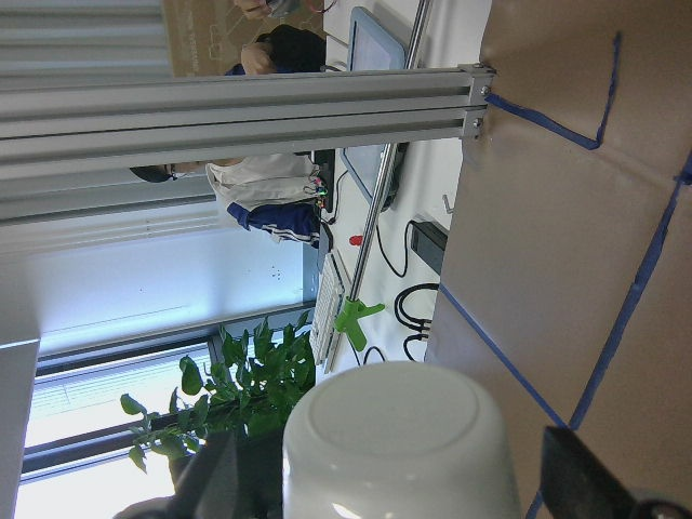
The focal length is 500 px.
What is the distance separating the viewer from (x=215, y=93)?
0.390 m

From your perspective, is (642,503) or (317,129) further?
(317,129)

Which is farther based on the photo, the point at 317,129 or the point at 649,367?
the point at 317,129

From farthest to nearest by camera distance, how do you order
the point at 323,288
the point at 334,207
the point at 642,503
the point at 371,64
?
the point at 323,288
the point at 334,207
the point at 371,64
the point at 642,503

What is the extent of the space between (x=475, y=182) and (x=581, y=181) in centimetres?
14.2

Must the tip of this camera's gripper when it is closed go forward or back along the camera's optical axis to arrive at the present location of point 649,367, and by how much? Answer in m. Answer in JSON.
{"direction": "forward", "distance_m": 0.210}

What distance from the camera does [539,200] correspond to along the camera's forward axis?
1.474 feet

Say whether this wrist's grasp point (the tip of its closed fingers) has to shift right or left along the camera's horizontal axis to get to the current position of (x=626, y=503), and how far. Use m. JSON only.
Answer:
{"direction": "right", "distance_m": 0.049}

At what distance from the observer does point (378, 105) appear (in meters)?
0.443

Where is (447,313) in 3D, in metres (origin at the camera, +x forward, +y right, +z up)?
(0.634, 0.125, -0.067)

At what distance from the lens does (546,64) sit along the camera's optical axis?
0.413 meters

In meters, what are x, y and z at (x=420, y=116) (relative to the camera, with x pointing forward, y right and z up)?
(0.464, 0.066, 0.132)

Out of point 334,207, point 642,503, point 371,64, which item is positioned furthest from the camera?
point 334,207

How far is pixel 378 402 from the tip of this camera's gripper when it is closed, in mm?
37

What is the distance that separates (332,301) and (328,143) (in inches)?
32.47

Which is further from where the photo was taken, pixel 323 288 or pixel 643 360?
pixel 323 288

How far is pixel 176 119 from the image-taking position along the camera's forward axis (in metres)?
0.387

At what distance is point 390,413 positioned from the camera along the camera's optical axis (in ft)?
0.412

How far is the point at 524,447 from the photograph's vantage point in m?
0.529

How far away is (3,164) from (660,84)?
0.454 m

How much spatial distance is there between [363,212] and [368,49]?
12.47 inches

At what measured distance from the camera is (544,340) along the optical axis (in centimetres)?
47.2

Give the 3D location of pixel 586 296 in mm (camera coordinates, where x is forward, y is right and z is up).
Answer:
(416, 197, -31)

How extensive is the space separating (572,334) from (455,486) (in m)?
0.371

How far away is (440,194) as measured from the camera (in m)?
0.748

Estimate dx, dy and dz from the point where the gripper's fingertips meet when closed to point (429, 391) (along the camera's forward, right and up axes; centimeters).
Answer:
(-2.8, 1.0, 2.3)

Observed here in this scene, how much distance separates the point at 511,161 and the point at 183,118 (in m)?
0.294
